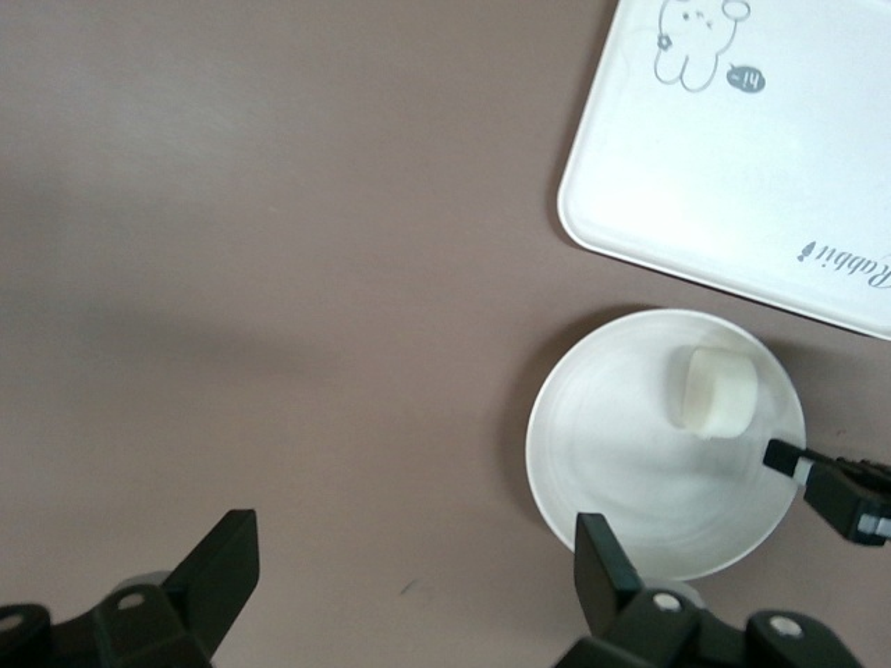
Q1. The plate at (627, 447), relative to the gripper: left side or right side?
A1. Hmm, right.

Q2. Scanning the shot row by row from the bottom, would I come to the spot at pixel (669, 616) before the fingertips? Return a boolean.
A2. True.

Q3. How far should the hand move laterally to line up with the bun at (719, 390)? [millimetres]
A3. It's 200 mm right.

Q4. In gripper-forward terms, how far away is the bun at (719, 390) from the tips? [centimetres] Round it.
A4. I'd say 22 cm.

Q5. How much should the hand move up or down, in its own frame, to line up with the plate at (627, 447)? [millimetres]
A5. Move 45 mm down.

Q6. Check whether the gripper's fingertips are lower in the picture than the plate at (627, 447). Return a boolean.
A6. True.

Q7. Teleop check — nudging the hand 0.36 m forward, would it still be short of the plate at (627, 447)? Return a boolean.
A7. False

